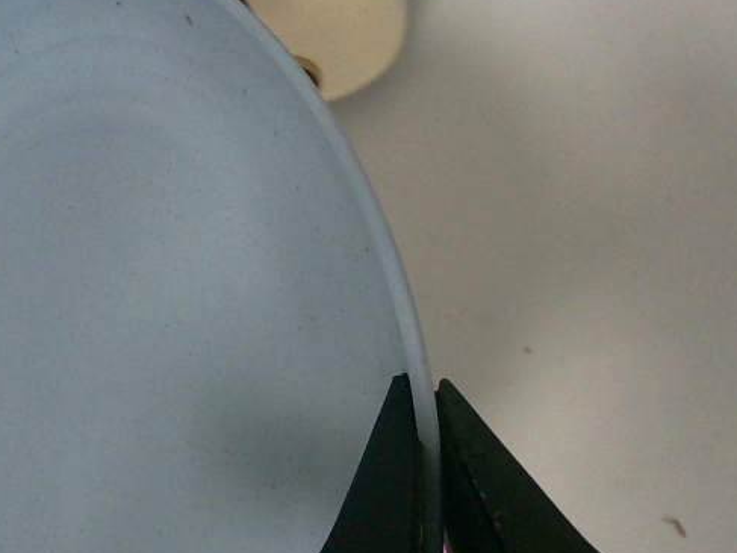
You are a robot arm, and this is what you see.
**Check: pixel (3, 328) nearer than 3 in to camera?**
No

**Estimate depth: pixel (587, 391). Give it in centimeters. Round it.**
27 cm

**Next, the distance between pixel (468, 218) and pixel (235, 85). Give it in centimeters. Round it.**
20 cm

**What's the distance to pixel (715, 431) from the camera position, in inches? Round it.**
10 in

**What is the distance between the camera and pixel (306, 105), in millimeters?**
102 mm

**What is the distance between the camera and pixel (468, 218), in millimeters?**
302 mm

